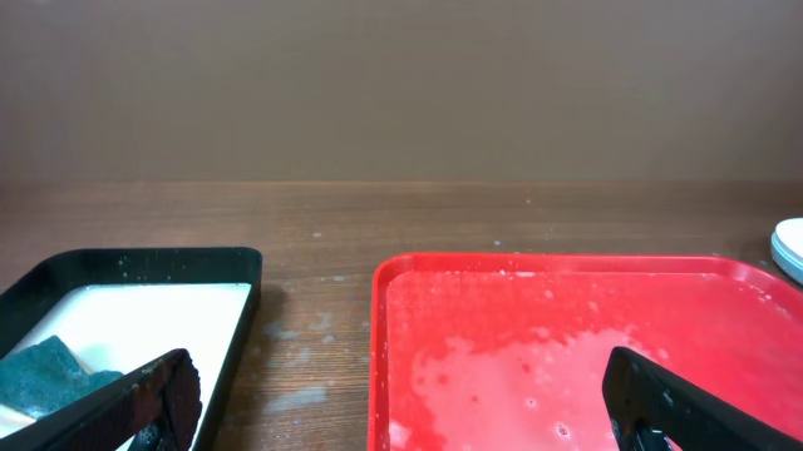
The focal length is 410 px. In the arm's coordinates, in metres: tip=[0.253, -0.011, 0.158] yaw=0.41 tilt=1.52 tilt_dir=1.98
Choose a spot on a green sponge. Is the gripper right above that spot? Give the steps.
Green sponge: at (45, 382)
Where the gripper would land: below the picture
Offset right in the picture: about -0.213 m
Offset up in the picture: about 0.101 m
Picture right, in the arm's axes = (cos(yaw), sin(yaw)) = (cos(0.41), sin(0.41)) = (0.917, 0.399)
Picture up, in the arm's axes = (-sin(yaw), cos(yaw)) = (-0.399, 0.917)
Move = offset right * picture right + offset up * picture up = -0.213 * (0.917, 0.399) + 0.101 * (-0.399, 0.917) = (-0.236, 0.008) m
Target = tip + move = (0.253, -0.011) + (-0.236, 0.008) = (0.017, -0.003) m
Distance to move = sqrt((-0.236)^2 + 0.008^2) = 0.236 m
Lined up (within 0.02 m)? 0.236 >= 0.02, so no
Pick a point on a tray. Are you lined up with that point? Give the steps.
Tray: at (499, 325)
Where the gripper would land: below the picture
Offset right in the picture: about 0.091 m
Offset up in the picture: about 0.198 m
Picture right, in the arm's axes = (cos(yaw), sin(yaw)) = (cos(0.41), sin(0.41)) = (0.917, 0.399)
Picture up, in the arm's axes = (-sin(yaw), cos(yaw)) = (-0.399, 0.917)
Move = offset right * picture right + offset up * picture up = 0.091 * (0.917, 0.399) + 0.198 * (-0.399, 0.917) = (0.004, 0.218) m
Target = tip + move = (0.253, -0.011) + (0.004, 0.218) = (0.257, 0.207) m
Distance to move = sqrt(0.004^2 + 0.218^2) = 0.218 m
Lined up (within 0.02 m)? 0.218 >= 0.02, so no
